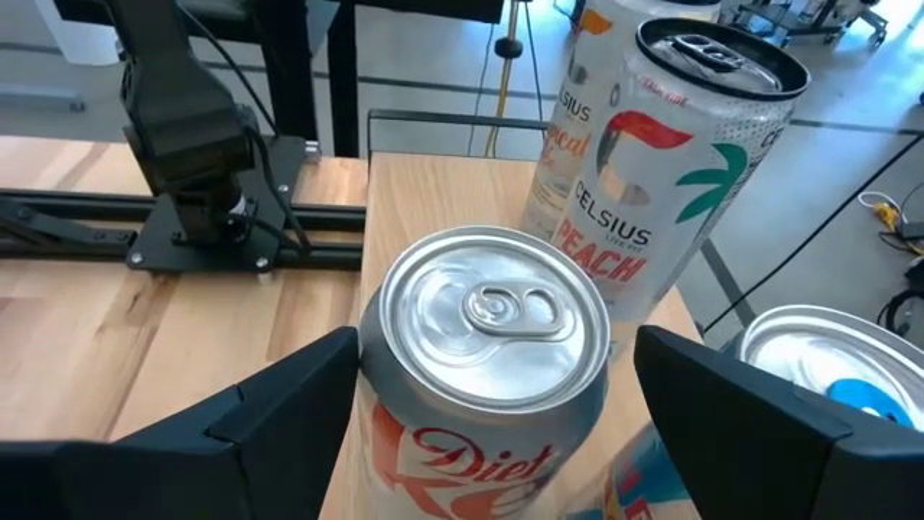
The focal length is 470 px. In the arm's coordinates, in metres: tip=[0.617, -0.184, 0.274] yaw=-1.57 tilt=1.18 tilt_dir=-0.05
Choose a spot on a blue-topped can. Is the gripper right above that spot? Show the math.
Blue-topped can: pixel (838, 382)
Spot straight below the gripper: (501, 342)
Gap right in the image ≈ 0.066 m
Gap up in the image ≈ -0.015 m
Image right, in the arm's axes = (cos(yaw), sin(yaw)) = (cos(-1.57), sin(-1.57)) = (0.001, -1.000)
Image up, in the arm's axes = (-sin(yaw), cos(yaw)) = (1.000, 0.001)
Move = gap right × image right + gap up × image up = 0.066 × (0.001, -1.000) + (-0.015) × (1.000, 0.001) = (-0.015, -0.066) m
Goal = tip + move = (0.617, -0.184) + (-0.015, -0.066) = (0.602, -0.250) m
Length of the move = √((-0.015)² + (-0.066)²) = 0.068 m
Lined up (within 0.02 m)? 0.068 ≥ 0.02, so no
